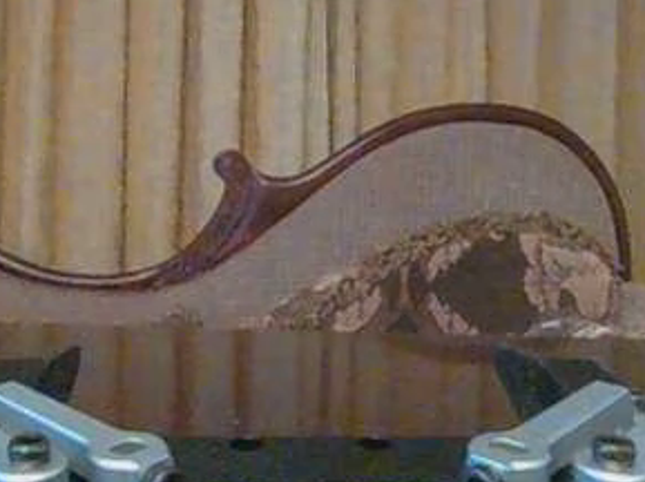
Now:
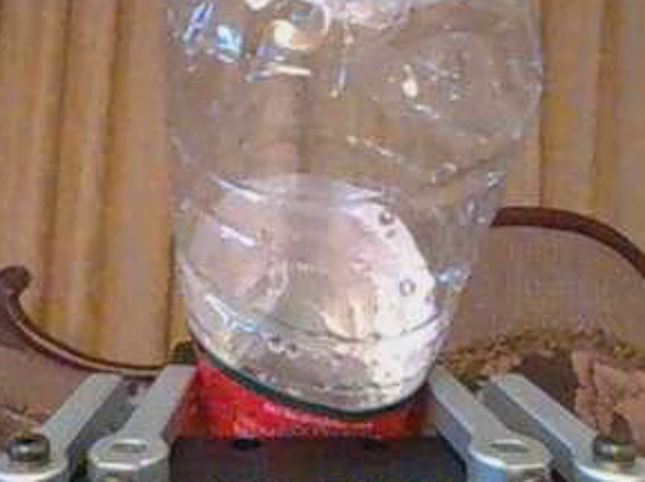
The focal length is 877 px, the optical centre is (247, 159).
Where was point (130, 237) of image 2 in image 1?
[81, 156]
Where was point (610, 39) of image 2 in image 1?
out of view
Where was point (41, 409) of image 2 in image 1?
out of view
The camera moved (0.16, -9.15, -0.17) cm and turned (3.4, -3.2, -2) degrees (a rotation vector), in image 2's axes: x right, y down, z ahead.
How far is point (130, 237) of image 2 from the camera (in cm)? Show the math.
In image 1: (81, 156)
Lens distortion: small
With the camera's turn undone = (81, 156) rotated by (-3.4, 3.2, 2) degrees = (130, 203)
Disparity in y = 203 - 237 = -34 px
Pixels from centre = 203 - 159 = 44 px
Depth = (focal length * move down - pixels from centre * move ahead) / disparity = (877 * (-9.15) - 44 * (-0.17)) / (-34) = (-8024.55 - (-7.48)) / (-34) = -8017.07 / (-34) = 235.8 cm
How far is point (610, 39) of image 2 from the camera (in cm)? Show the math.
In image 1: out of view, so can't triangulate
Depth ≈ 233.1 cm
